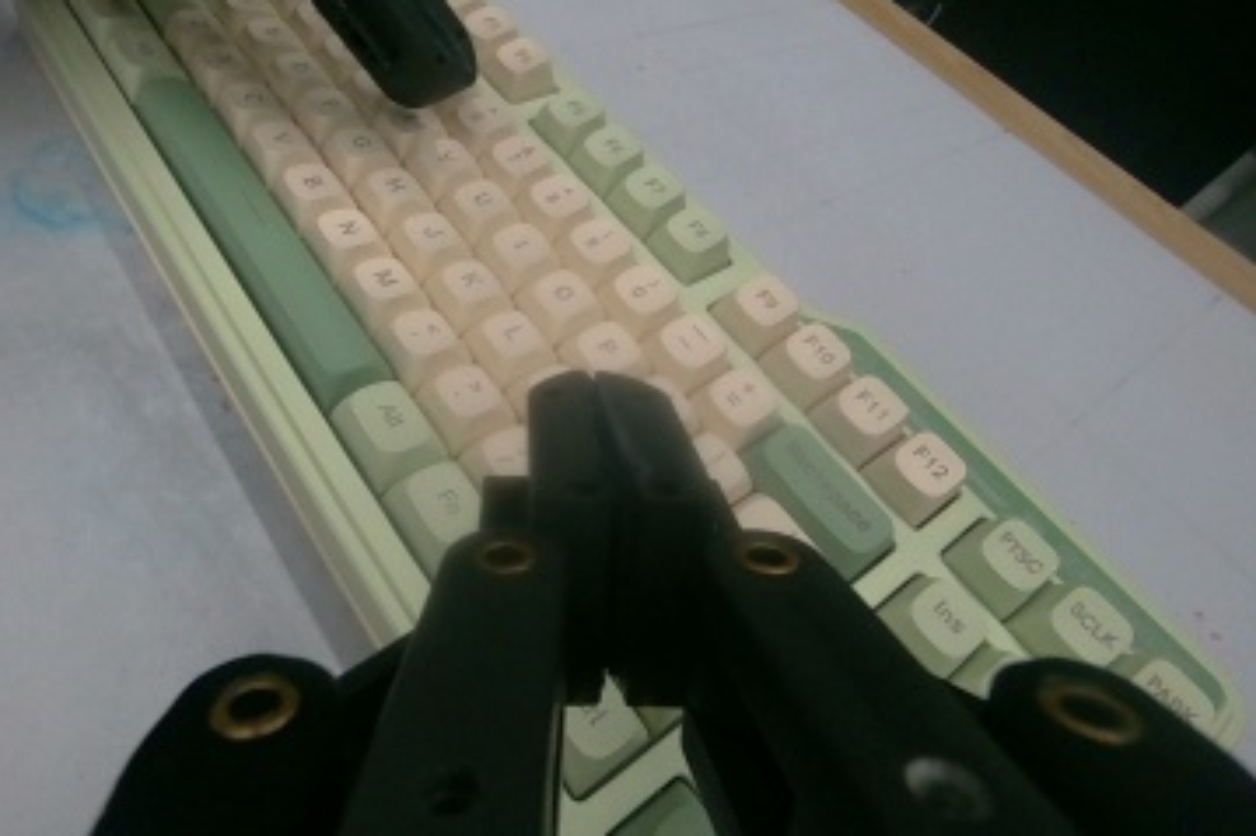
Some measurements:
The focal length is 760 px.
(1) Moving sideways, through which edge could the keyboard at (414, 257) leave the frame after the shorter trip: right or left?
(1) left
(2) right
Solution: 1
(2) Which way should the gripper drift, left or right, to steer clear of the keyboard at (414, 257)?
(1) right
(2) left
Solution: 1
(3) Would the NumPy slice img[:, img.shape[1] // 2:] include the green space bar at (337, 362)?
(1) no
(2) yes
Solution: 1
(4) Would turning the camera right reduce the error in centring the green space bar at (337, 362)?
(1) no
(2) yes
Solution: 1
